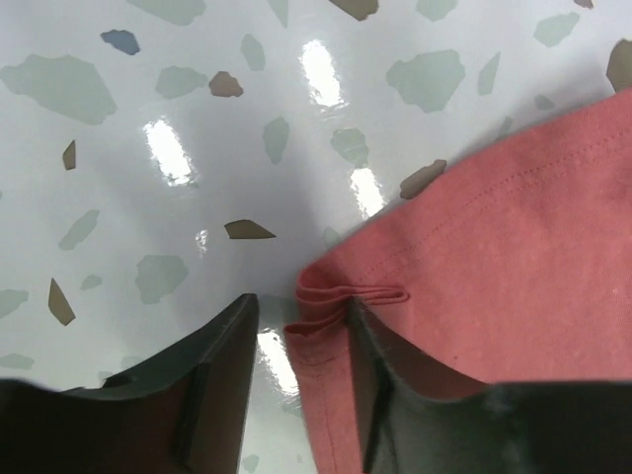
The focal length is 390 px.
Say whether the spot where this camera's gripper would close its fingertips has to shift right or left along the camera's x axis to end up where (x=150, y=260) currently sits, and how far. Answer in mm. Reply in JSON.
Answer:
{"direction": "left", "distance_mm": 56}

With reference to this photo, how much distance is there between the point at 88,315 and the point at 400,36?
154 mm

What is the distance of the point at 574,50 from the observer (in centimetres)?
14.0

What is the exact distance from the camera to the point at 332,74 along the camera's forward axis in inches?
5.26

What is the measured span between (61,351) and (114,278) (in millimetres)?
37

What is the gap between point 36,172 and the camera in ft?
0.430

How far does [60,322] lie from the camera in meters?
0.145

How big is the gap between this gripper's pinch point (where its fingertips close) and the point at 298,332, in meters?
0.012

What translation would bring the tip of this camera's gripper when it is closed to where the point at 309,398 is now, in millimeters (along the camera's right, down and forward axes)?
(3, 43, 15)

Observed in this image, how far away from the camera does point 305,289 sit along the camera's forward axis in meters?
0.147

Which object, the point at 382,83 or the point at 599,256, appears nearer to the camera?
the point at 382,83

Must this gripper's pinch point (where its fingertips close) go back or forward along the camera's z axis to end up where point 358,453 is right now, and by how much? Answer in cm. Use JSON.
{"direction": "forward", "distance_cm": 2.5}

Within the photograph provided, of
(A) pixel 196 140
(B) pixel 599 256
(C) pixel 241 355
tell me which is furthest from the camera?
(B) pixel 599 256

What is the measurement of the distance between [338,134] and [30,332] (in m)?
0.138

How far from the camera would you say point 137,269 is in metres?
0.143

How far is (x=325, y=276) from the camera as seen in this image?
15.0 centimetres

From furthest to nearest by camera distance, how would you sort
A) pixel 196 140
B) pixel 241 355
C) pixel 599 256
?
pixel 599 256
pixel 196 140
pixel 241 355

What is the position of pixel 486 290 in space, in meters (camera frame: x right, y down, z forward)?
(0.069, 0.021, 0.161)

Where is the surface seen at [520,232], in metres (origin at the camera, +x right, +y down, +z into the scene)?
(0.081, -0.003, 0.156)

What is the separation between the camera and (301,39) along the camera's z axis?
0.130 m

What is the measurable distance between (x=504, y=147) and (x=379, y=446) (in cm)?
12.1

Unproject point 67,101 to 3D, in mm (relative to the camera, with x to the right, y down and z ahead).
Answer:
(-85, -46, 127)

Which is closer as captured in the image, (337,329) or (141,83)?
(141,83)

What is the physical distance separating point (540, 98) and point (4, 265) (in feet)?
0.678

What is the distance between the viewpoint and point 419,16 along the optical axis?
13.2 centimetres

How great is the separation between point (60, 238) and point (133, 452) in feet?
0.366
